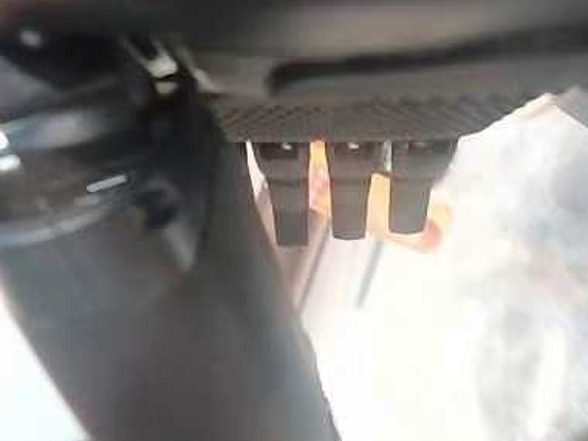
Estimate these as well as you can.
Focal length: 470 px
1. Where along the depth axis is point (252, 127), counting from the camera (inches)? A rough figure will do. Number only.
3
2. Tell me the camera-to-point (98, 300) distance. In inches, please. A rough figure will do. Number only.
2
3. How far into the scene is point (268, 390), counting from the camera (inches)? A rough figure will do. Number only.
3
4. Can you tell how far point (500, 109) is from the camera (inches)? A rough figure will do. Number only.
3
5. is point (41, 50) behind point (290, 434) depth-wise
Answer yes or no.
no
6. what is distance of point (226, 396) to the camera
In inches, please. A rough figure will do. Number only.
3
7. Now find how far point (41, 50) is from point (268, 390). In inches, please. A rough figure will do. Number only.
2
